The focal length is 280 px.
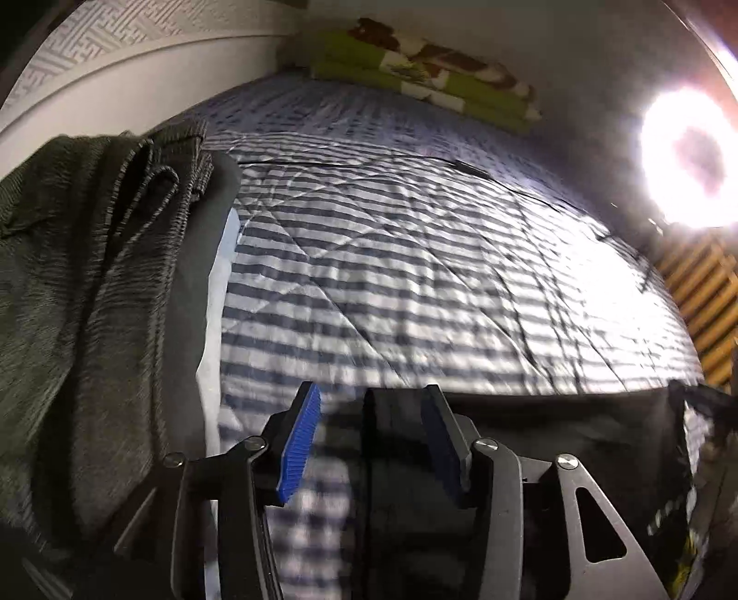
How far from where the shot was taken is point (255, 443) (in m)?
0.075

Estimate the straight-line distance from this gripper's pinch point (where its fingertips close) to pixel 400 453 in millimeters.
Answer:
56

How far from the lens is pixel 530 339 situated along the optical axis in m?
0.236

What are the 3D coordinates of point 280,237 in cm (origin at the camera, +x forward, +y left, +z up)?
(24.7, 8.4, 7.0)

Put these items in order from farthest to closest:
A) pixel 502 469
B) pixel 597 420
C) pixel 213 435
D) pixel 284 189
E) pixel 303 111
pixel 303 111
pixel 284 189
pixel 597 420
pixel 213 435
pixel 502 469

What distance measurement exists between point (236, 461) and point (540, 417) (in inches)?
8.31

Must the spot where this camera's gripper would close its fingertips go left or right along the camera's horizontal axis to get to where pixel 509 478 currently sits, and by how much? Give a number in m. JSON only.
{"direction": "right", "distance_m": 0.036}

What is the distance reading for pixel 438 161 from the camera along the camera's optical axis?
432mm

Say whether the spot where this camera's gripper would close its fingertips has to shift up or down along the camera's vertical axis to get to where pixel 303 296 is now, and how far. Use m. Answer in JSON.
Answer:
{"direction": "up", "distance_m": 0.048}

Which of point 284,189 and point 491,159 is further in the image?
point 491,159

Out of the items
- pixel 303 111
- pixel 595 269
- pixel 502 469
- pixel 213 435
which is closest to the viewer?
pixel 502 469

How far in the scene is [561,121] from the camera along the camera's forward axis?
78.2 cm

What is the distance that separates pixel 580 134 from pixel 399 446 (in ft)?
4.218

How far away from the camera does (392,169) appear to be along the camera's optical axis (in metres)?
0.373

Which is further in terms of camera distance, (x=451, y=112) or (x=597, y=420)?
(x=451, y=112)

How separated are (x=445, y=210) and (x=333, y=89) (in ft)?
2.430

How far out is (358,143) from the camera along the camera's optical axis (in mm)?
415

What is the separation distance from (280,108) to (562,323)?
681 millimetres

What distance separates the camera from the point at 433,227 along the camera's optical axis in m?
0.302

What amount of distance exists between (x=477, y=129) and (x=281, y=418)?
0.951 metres

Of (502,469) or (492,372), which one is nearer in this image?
(502,469)

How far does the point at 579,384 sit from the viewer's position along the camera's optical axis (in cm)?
21.8

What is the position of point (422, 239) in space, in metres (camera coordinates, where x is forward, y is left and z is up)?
(0.283, -0.053, 0.076)

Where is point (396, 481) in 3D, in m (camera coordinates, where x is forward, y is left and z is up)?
(0.145, -0.014, -0.098)

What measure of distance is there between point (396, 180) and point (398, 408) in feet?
0.989

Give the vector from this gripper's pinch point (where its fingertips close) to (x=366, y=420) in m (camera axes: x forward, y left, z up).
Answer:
(0.038, 0.003, -0.032)

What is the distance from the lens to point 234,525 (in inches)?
1.71
